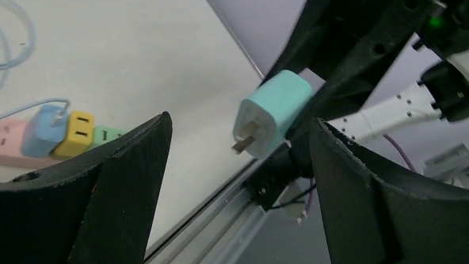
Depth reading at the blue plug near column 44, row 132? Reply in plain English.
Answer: The estimated depth of the blue plug near column 44, row 132 from the camera is 31.1 cm.
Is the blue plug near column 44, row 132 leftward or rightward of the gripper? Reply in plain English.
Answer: From the hand's current position, the blue plug near column 44, row 132 is to the left.
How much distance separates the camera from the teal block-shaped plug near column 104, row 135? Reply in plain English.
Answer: The camera sees the teal block-shaped plug near column 104, row 135 at a depth of 35.2 cm.
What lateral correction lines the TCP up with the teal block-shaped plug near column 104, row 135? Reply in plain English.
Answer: Measured left/right from the fingertips, the teal block-shaped plug near column 104, row 135 sits 16.4 cm to the left.
